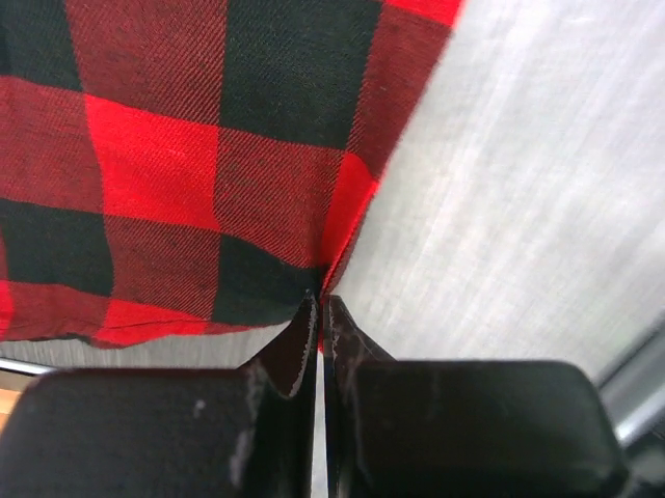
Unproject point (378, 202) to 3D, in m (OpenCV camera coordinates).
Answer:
(0.015, -0.016, 0.137)

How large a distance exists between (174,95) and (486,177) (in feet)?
0.322

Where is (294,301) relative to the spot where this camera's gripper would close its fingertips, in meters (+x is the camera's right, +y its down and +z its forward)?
(-0.011, 0.001, 0.004)

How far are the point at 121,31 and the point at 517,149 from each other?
118mm

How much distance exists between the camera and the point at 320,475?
0.774 ft

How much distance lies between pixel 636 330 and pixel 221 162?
178 millimetres

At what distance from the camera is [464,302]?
161 mm

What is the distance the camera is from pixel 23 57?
11.0cm

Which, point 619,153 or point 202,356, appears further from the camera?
point 202,356

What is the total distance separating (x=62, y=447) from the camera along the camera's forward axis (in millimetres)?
30

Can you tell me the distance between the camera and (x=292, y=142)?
12.3 cm

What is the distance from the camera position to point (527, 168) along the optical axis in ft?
0.423

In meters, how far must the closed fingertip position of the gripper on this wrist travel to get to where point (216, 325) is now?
0.047

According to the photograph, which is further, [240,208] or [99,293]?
[99,293]

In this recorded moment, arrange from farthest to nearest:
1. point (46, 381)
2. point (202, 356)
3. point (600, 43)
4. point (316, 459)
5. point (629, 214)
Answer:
point (316, 459) > point (202, 356) > point (629, 214) > point (600, 43) > point (46, 381)

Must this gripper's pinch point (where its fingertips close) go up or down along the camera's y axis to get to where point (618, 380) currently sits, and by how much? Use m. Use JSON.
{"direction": "down", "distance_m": 0.042}

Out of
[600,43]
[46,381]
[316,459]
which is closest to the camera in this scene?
[46,381]

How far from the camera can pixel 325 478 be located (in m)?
0.237

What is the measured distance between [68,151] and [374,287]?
0.113 meters

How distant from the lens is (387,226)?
142mm

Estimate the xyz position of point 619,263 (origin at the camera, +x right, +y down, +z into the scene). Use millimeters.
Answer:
(106, 4, 149)

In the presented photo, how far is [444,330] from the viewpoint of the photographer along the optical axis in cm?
17.0

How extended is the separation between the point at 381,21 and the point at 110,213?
0.105 m

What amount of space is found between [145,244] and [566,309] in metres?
0.164

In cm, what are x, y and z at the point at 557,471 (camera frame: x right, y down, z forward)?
(1.6, 1.6, 2.9)

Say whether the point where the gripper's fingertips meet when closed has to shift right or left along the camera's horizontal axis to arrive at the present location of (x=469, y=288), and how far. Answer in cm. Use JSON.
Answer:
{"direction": "right", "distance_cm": 5.6}

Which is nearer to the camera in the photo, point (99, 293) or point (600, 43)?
point (600, 43)
